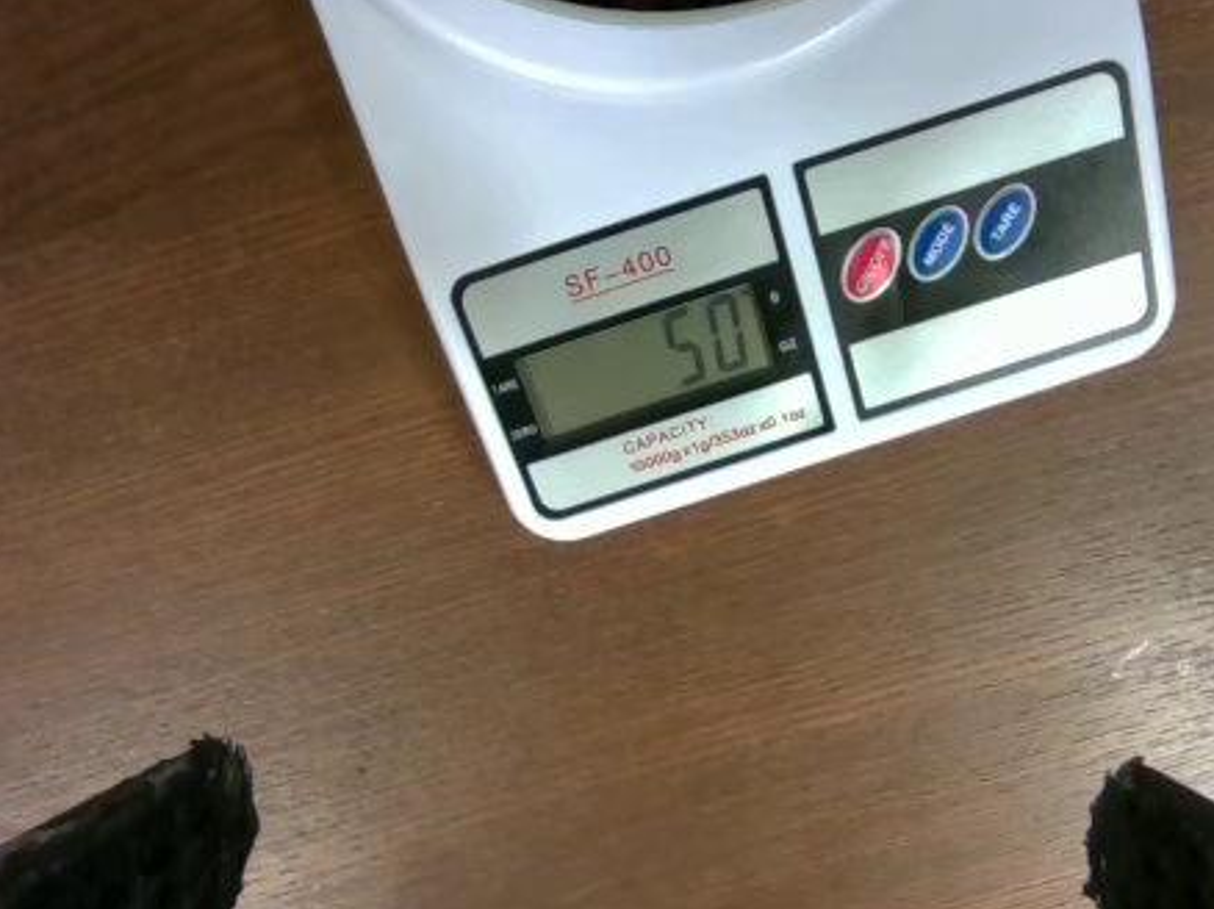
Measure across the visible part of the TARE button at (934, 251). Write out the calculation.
Actual span: about 1.6 cm
Edges: (920, 280), (956, 208)
Span in pixels = sqrt((956 - 920)^2 + (280 - 208)^2) = 80 px
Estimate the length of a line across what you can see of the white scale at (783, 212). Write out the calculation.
Actual span: about 15.8 cm
Edges: (414, 264), (1171, 264)
Span in pixels = 1171 - 414 = 757 px
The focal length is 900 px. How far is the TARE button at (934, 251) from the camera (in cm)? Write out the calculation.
Depth = focal length * actual span / span in pixels = 900 * 1.6 / 80 = 18.0 cm
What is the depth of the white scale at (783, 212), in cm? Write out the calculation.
Depth = focal length * actual span / span in pixels = 900 * 15.8 / 757 = 18.8 cm
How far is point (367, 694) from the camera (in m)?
0.224
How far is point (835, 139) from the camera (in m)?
0.178
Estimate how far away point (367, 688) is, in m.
0.224
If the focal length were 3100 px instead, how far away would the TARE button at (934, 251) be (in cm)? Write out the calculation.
Depth = focal length * actual span / span in pixels = 3100 * 1.6 / 80 = 62.0 cm
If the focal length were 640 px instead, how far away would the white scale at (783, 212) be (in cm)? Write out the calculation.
Depth = focal length * actual span / span in pixels = 640 * 15.8 / 757 = 13.4 cm
